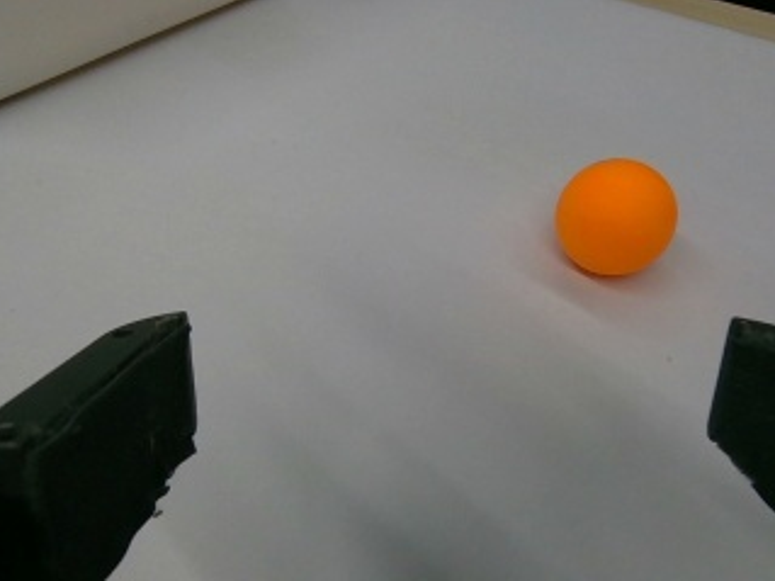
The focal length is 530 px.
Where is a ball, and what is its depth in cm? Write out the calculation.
Position in the image: (618, 217)
Edges: (555, 217), (676, 217)
Size in the image = 676 − 555 = 121 px
Physical size ≈ 3.9 cm
Depth = focal length × physical size / size in the image = 530 × 3.9 / 121 = 17.1 cm
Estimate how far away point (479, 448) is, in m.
0.15
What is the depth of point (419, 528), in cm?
13.9
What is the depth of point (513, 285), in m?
0.19
